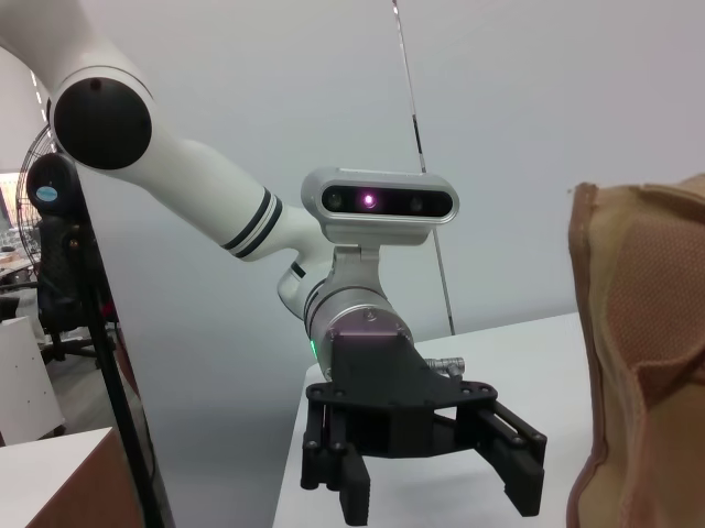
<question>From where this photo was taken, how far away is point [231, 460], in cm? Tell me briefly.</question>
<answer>The distance between the lens and point [231, 460] is 88.1 centimeters.</answer>
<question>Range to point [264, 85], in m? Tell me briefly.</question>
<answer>Measured from the camera, point [264, 85] is 0.783 meters away.</answer>
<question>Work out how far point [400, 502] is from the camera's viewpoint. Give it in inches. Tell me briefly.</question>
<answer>The depth of point [400, 502] is 18.9 inches.</answer>
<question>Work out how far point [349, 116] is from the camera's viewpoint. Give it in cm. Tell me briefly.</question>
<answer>In camera coordinates, point [349, 116] has a depth of 78.6 centimeters.</answer>
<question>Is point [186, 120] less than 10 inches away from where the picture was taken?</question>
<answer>no</answer>
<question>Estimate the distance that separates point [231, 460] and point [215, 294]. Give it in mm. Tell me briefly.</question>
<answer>The estimated distance from point [215, 294] to point [231, 460] is 226 millimeters.</answer>
